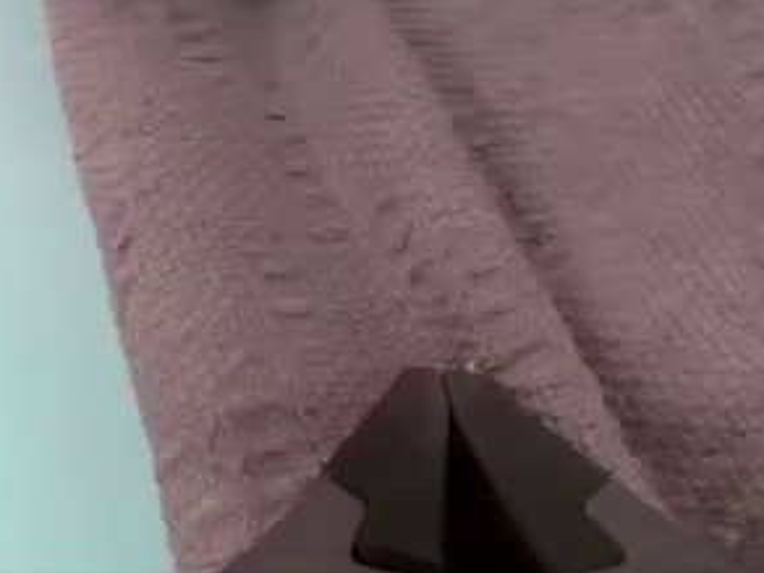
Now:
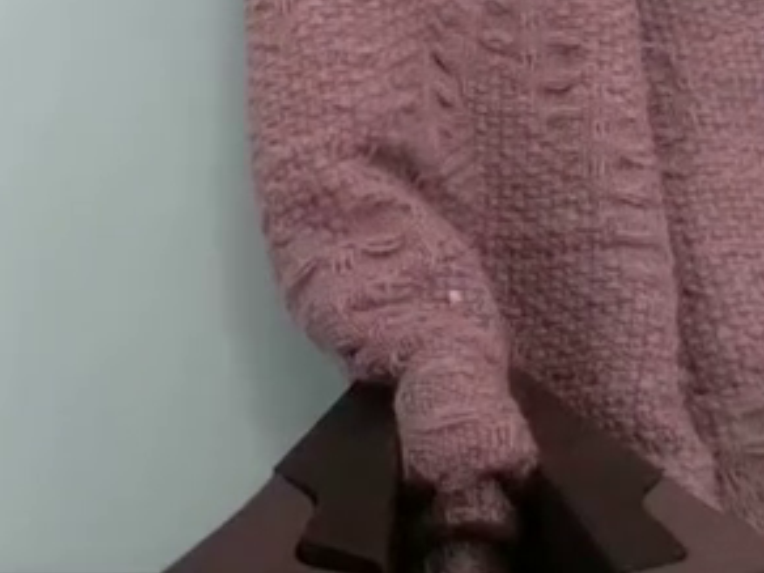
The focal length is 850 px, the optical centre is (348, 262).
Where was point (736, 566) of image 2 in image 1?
on the gripper
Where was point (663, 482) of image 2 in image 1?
on the gripper
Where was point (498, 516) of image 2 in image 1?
on the gripper
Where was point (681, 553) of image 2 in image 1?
on the gripper
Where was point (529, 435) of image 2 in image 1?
on the gripper
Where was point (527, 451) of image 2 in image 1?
on the gripper
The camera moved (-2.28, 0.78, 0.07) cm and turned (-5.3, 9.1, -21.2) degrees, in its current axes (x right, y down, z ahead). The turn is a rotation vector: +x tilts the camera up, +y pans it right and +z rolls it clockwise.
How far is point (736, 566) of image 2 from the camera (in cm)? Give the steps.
Same point in image 1: it moves with the camera, so can't triangulate
Depth by eye ≈ 5.9 cm
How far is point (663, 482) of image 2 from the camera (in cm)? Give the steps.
Same point in image 1: it moves with the camera, so can't triangulate
Depth by eye ≈ 7.3 cm
